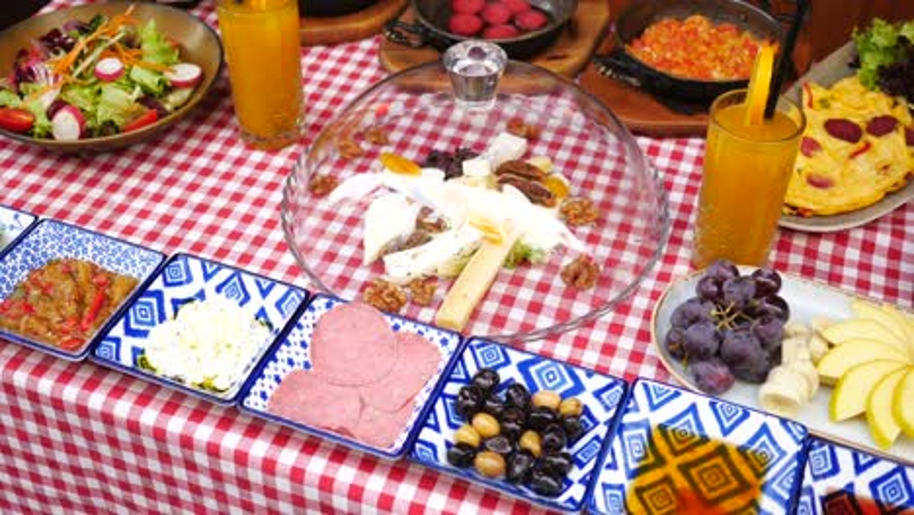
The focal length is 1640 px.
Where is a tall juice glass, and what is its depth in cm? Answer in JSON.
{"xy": [745, 180], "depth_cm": 122.0}
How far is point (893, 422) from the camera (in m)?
1.116
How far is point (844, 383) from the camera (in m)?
1.138
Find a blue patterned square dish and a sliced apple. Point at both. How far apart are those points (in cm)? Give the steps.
Blue patterned square dish: at (356, 400), depth ≈ 115.1 cm
Sliced apple: at (856, 357), depth ≈ 114.7 cm
Gap across the image ≈ 35.2 cm
Depth gap = 115.1 - 114.7 = 0.4 cm
Distance = √(gap across the image² + depth gap²) = √(35.2² + 0.4²) = 35.2 cm
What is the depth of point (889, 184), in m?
1.357
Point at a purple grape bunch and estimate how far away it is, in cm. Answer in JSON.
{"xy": [729, 326], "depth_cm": 116.8}
